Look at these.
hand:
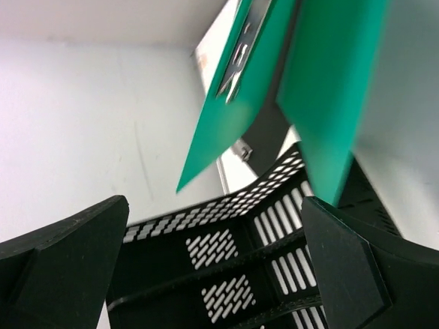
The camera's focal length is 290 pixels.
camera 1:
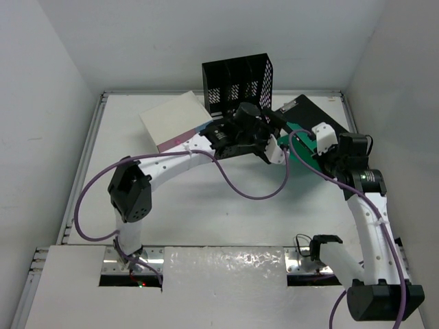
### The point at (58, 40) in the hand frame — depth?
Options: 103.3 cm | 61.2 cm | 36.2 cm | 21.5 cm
61.2 cm

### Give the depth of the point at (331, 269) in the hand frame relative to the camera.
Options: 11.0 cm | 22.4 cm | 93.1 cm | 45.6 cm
11.0 cm

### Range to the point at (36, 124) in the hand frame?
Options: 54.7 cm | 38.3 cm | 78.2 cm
54.7 cm

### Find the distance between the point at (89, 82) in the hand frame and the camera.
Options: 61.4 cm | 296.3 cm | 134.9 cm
61.4 cm

